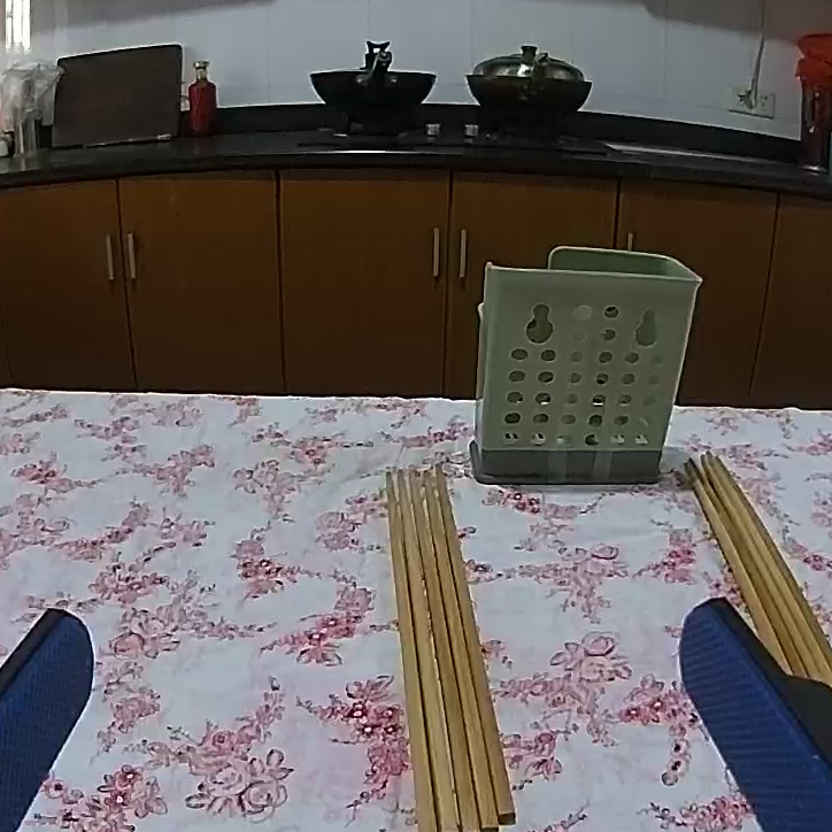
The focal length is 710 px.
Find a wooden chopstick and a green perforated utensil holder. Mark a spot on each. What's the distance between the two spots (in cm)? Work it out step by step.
Wooden chopstick: pixel (399, 565), depth ≈ 36.5 cm
Green perforated utensil holder: pixel (584, 338), depth ≈ 40.8 cm
Offset in the image plane ≈ 16.6 cm
Depth offset = 40.8 - 36.5 = 4.3 cm
Straight-line distance = √(offset in the image plane² + depth offset²) = √(16.6² + 4.3²) = 17.1 cm
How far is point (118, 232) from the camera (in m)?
1.51
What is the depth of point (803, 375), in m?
1.60
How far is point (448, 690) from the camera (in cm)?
28.1
